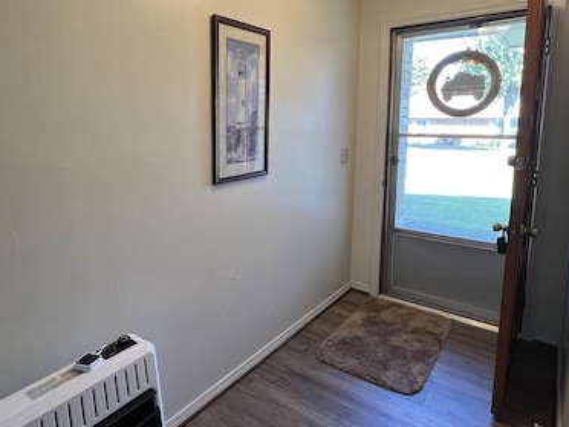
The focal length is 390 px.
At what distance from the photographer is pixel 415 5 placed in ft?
8.59

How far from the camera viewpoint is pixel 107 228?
1358 mm

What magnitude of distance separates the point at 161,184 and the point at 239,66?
2.29 feet

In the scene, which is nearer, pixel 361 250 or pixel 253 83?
pixel 253 83

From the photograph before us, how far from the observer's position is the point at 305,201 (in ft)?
8.23

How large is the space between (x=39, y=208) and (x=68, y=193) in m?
0.10

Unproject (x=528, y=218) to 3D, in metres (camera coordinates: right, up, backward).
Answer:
(1.19, 0.00, -2.10)

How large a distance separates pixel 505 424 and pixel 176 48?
86.9 inches

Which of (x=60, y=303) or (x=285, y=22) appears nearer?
(x=60, y=303)

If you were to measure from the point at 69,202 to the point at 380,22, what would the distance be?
248 cm

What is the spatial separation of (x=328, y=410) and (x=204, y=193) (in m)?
1.18

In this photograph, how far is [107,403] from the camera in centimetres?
114

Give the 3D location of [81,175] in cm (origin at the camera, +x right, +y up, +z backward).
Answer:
(-69, 13, -123)

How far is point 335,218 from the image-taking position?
2930mm

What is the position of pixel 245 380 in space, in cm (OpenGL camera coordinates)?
(-23, -86, -216)

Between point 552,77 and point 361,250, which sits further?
point 361,250

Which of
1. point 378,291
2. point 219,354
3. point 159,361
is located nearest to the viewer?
point 159,361

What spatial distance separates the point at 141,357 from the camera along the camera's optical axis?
1.24 m

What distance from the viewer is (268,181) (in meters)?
2.13

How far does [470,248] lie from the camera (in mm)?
2877

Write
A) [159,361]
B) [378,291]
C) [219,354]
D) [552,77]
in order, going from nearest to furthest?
[159,361], [219,354], [552,77], [378,291]

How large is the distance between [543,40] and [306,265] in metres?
1.79

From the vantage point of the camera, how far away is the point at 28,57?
1.02m
